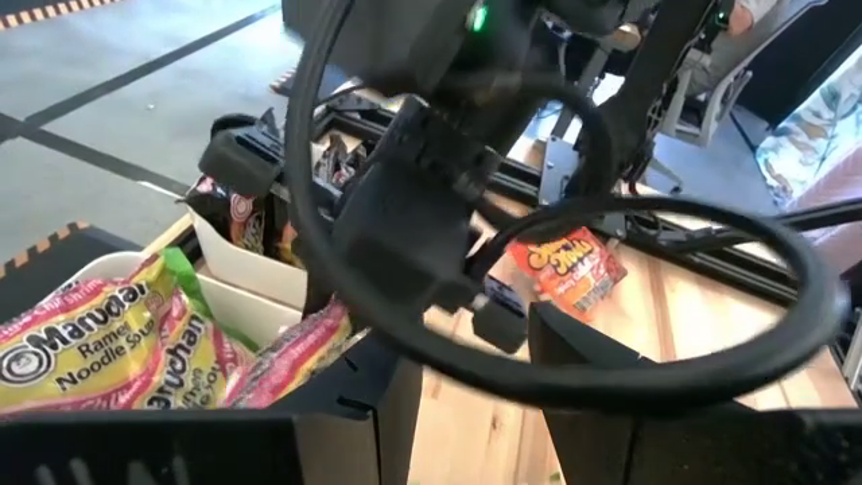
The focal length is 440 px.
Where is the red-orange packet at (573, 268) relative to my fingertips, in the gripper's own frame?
5.3 inches to the right, 4.9 inches down, 13.1 inches forward.
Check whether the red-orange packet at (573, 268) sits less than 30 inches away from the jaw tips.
Yes.
